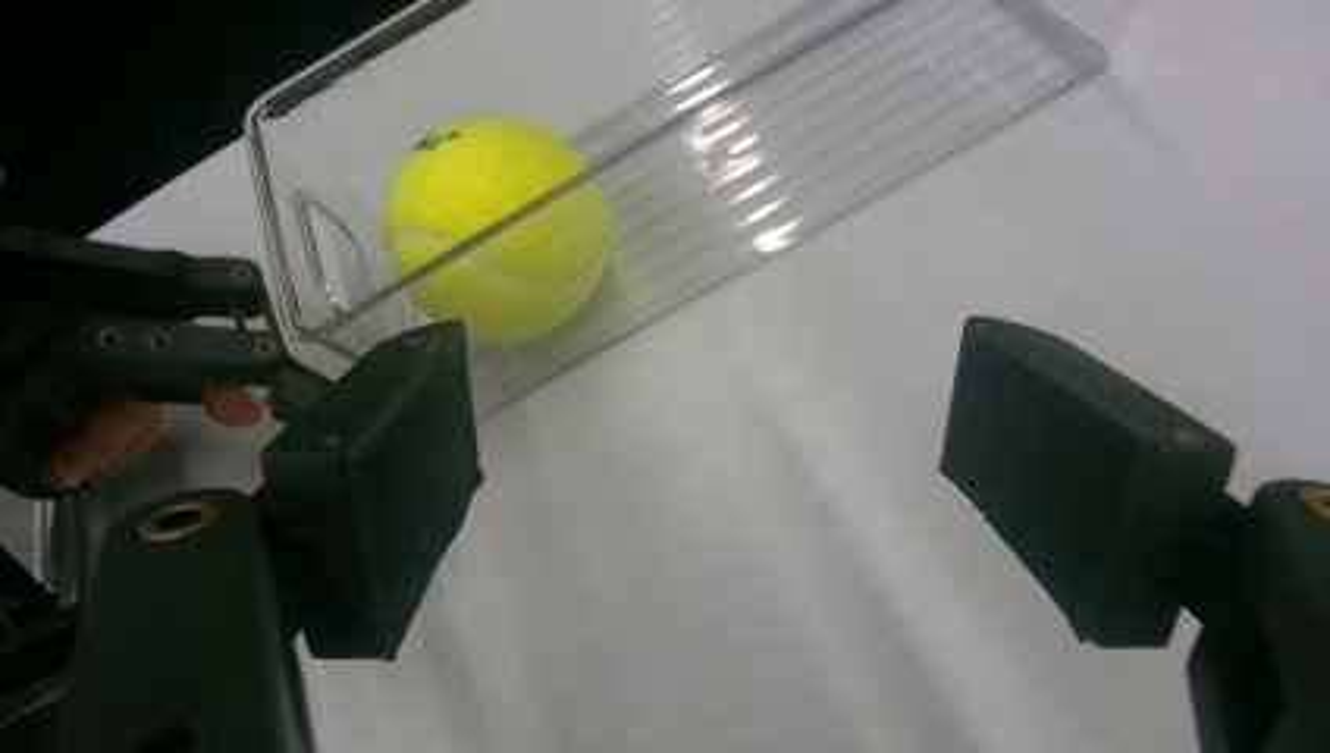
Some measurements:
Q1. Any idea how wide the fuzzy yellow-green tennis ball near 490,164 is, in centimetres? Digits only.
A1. 6.4

